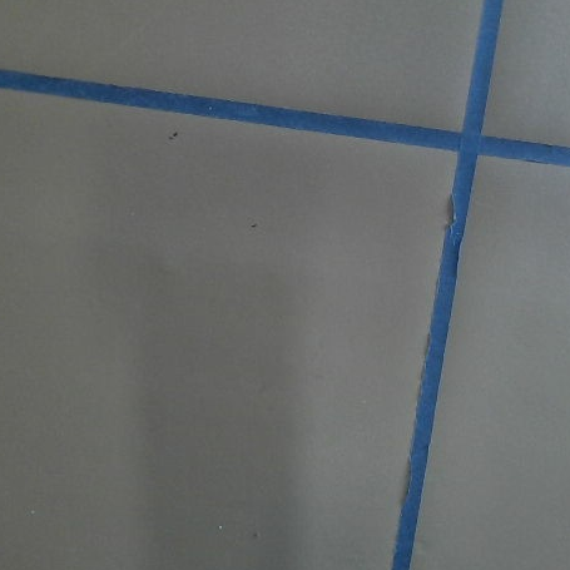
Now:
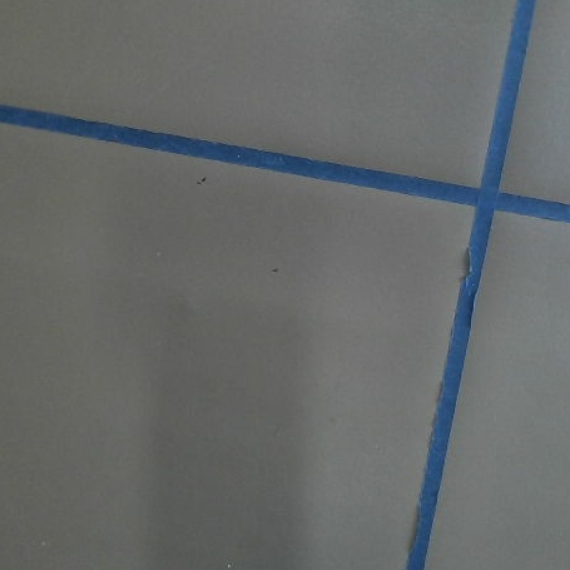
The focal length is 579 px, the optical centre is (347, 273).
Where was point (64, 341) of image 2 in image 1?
[42, 307]
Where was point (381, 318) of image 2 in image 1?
[365, 271]
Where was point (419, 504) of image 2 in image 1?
[410, 458]
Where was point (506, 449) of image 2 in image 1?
[497, 399]
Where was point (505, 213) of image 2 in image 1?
[489, 157]
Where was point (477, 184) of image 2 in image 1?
[459, 128]
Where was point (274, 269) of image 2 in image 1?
[253, 225]
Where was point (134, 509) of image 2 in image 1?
[122, 474]
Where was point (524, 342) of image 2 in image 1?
[512, 290]
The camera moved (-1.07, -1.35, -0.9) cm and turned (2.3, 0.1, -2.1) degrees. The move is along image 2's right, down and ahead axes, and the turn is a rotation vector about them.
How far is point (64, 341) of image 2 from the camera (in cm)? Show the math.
In image 1: (42, 307)
Lens distortion: small
Corrected for the turn = (42, 307) rotated by (-2.3, -0.1, 2.1) degrees = (38, 319)
Shift in x = 38 - 64 = -26 px
Pixels from centre = 38 - 347 = -309 px
Depth = (focal length * move right - pixels from centre * move ahead) / shift = (579 * (-1.07) - (-309) * (-0.9)) / (-26) = (-619.53 - 278.1) / (-26) = -897.63 / (-26) = 34.5 cm
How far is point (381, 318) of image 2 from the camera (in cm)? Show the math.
In image 1: (365, 271)
Lens distortion: small
Corrected for the turn = (365, 271) rotated by (-2.3, -0.1, 2.1) degrees = (364, 295)
Shift in y = 295 - 318 = -23 px
Pixels from centre = 295 - 273 = 22 px
Depth = (focal length * move down - pixels from centre * move ahead) / shift = (579 * (-1.35) - 22 * (-0.9)) / (-23) = (-781.65 - (-19.8)) / (-23) = -761.85 / (-23) = 33.1 cm
